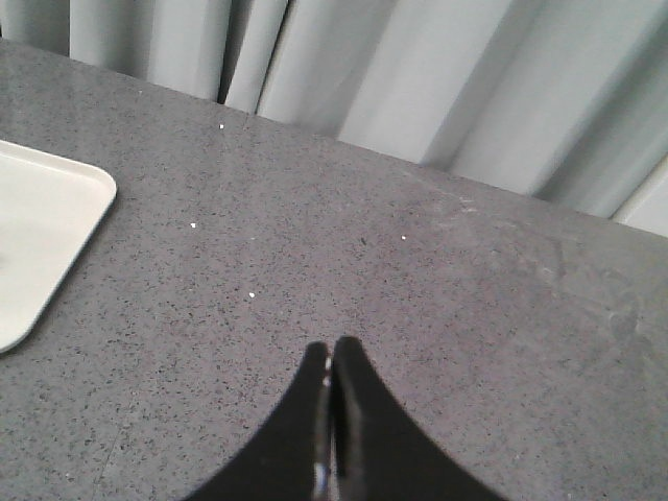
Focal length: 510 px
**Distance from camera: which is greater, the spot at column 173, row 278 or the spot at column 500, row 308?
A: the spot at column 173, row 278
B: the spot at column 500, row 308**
B

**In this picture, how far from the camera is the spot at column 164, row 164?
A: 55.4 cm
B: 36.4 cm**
A

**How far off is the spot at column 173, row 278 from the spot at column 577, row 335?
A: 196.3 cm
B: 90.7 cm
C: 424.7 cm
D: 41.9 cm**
D

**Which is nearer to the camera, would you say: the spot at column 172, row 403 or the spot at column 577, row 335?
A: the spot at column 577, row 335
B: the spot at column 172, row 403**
B

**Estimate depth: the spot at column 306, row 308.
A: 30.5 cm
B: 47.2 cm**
B

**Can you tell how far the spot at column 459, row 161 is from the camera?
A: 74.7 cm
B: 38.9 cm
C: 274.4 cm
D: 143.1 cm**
A

